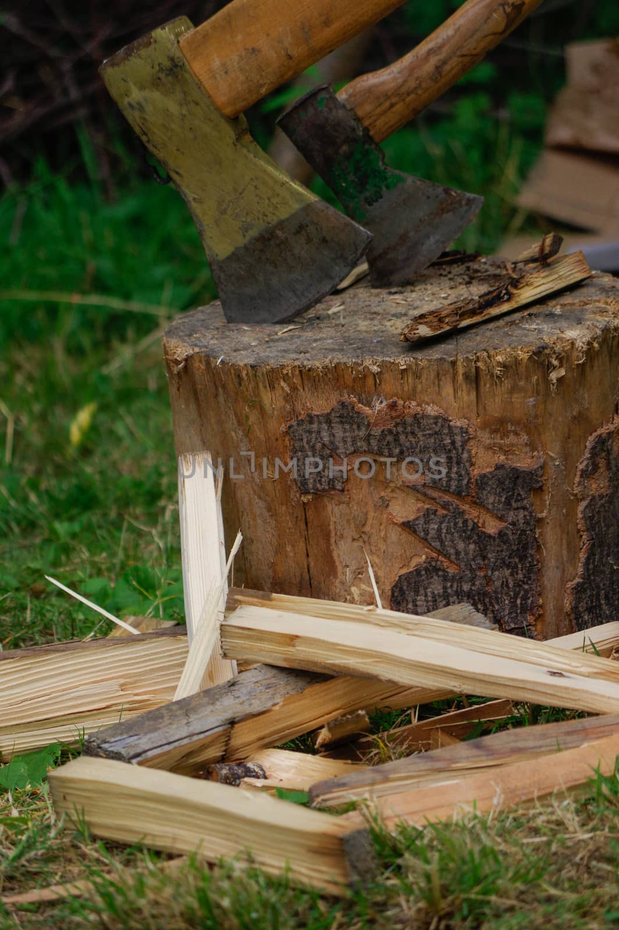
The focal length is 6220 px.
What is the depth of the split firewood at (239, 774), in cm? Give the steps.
Opposite edges: (206, 776), (265, 772)
True size ≈ 4.1 cm
Size in the image = √((265 - 206)² + (776 - 772)²) = 59 px
Distance = focal length × true size / size in the image = 6220 × 4.1 / 59 = 432.2 cm
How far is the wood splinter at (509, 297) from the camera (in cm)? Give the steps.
Opposite edges: (403, 339), (587, 261)
True size ≈ 14.0 cm
Size in the image = √((587 - 403)² + (339 - 261)²) = 200 px
Distance = focal length × true size / size in the image = 6220 × 14.0 / 200 = 435.4 cm
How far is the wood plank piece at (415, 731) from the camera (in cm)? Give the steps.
Opposite edges: (317, 736), (507, 718)
True size ≈ 13.2 cm
Size in the image = √((507 - 317)² + (736 - 718)²) = 191 px
Distance = focal length × true size / size in the image = 6220 × 13.2 / 191 = 429.9 cm
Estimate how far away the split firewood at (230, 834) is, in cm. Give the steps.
Opposite edges: (49, 783), (373, 863)
True size ≈ 22.5 cm
Size in the image = √((373 - 49)² + (863 - 783)²) = 334 px
Distance = focal length × true size / size in the image = 6220 × 22.5 / 334 = 419.0 cm
